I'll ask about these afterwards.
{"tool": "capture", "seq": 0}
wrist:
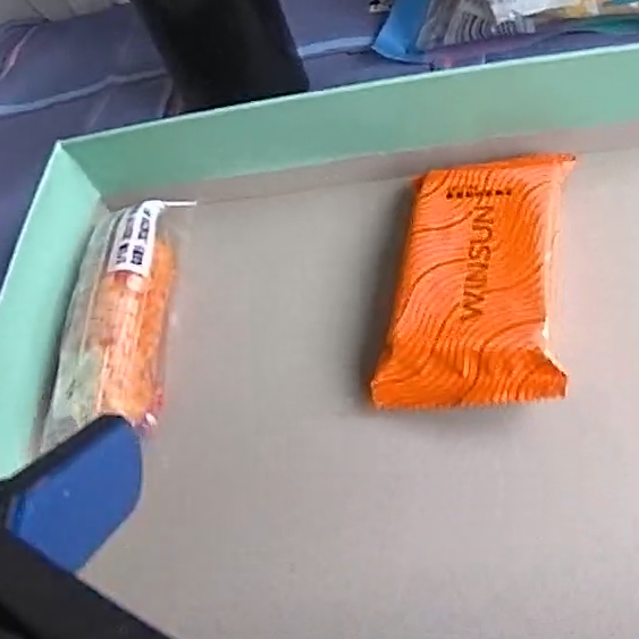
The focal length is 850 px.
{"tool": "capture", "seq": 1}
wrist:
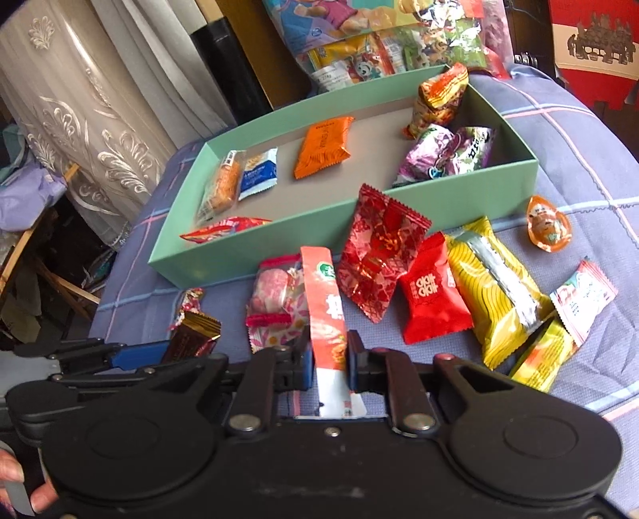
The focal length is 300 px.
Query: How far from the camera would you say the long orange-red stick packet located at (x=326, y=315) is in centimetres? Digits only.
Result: 13.4
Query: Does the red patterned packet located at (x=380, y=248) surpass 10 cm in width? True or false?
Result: False.
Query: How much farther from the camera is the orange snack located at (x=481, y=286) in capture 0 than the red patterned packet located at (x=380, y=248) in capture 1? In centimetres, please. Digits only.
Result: 9.5
